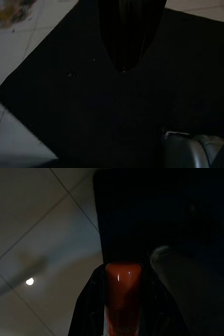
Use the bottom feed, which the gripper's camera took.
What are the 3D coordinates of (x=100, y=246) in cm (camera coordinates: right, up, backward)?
(-5.9, 2.2, -65.0)

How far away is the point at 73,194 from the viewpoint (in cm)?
64.6

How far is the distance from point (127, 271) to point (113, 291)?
1.6 centimetres

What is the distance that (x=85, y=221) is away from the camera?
65.5 cm

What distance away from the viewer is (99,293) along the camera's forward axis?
7.7 centimetres

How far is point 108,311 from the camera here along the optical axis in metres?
0.098

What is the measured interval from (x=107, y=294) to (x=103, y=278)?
0.012 meters

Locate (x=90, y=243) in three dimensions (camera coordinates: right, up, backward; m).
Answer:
(-0.104, 0.037, -0.664)

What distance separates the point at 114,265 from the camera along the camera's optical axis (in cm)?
9.7

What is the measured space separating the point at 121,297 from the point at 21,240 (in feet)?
2.710

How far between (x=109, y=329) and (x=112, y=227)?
54.9 centimetres

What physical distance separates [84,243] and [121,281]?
1.968 feet

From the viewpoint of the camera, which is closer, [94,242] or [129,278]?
[129,278]

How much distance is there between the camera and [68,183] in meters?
0.642

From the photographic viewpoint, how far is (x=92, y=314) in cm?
6.6

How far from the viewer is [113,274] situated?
0.302 ft

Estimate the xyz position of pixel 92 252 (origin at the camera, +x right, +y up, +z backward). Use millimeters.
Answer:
(-95, -4, -666)

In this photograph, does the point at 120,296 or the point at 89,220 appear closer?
the point at 120,296

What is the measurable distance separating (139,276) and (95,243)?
57.5 centimetres

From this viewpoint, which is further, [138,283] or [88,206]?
[88,206]

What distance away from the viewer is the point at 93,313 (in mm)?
67
